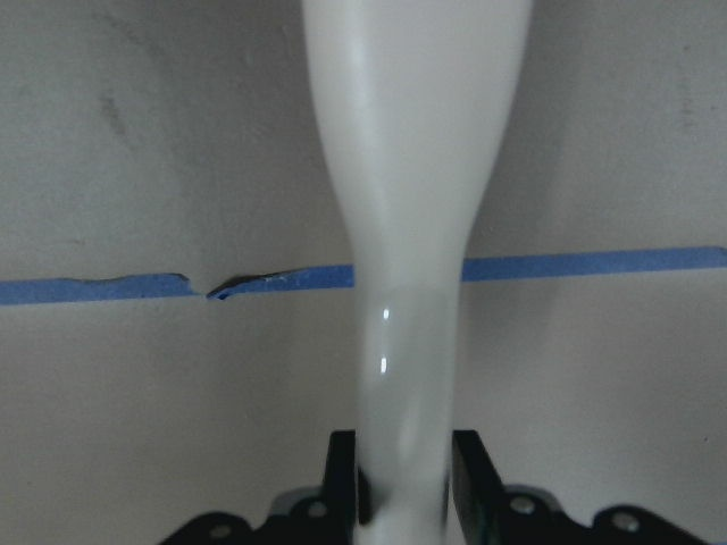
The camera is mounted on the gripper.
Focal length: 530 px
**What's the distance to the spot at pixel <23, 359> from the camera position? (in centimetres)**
19.2

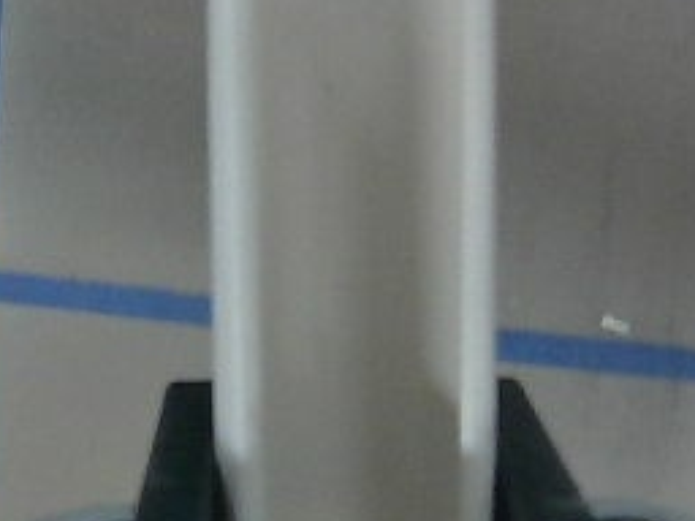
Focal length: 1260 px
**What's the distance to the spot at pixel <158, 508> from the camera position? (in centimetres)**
12.3

